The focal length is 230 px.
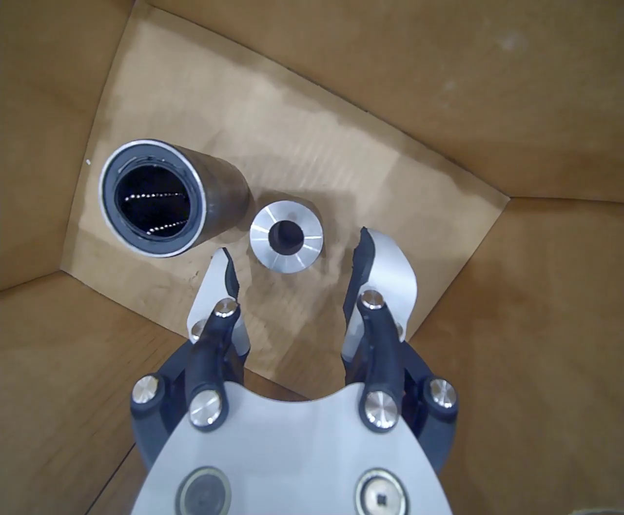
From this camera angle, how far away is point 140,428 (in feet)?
0.20

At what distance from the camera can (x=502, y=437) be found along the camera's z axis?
9.0 cm

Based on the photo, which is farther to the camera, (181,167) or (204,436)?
(181,167)

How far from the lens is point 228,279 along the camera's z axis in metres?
0.10

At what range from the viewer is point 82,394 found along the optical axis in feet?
0.40

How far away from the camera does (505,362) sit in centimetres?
10.6

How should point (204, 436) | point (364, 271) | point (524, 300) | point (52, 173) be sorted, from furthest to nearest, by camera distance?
point (52, 173) → point (524, 300) → point (364, 271) → point (204, 436)

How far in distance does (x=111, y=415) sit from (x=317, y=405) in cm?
13.8

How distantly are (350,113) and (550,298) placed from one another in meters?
0.15

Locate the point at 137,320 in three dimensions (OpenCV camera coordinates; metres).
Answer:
(-0.138, 0.058, 0.184)

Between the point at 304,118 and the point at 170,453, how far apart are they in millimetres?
167

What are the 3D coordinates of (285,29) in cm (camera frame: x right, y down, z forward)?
(-0.9, -10.3, 10.2)

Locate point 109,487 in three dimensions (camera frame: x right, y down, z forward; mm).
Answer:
(-91, 111, 94)

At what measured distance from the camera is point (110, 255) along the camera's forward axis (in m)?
0.18

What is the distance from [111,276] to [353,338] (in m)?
0.20

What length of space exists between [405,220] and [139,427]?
0.552ft

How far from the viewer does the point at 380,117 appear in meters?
0.14

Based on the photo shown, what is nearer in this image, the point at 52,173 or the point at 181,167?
the point at 181,167

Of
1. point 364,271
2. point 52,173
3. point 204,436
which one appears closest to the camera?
point 204,436

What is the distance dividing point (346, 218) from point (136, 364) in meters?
0.18

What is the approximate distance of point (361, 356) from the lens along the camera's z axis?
0.245 feet

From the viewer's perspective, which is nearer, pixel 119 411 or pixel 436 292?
pixel 119 411

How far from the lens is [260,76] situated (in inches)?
5.63
